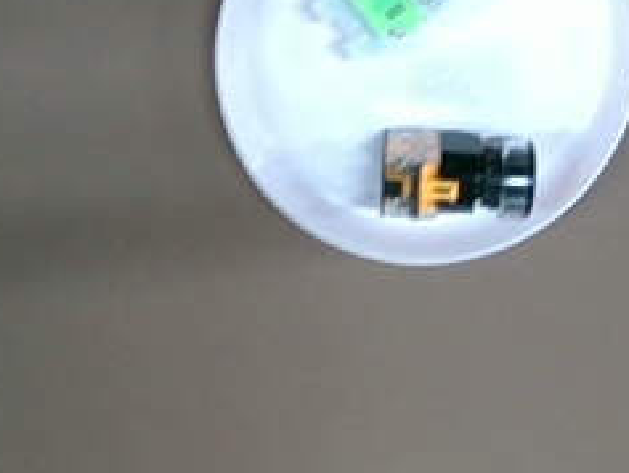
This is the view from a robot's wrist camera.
1. What would you say the width of the small component seen at <439, 174> is, in cm?
3.6
2. Roughly how long would you say the small component seen at <439, 174> is, in cm?
6.5
3. From this vantage point, how far off is the small component seen at <439, 174>, in cm?
43.8
